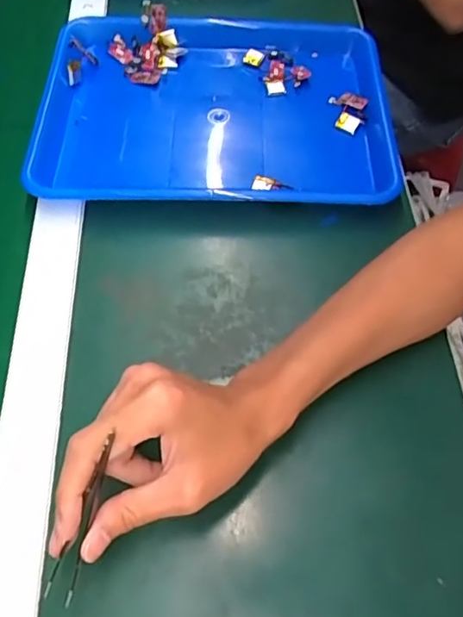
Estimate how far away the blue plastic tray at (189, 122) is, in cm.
55.5
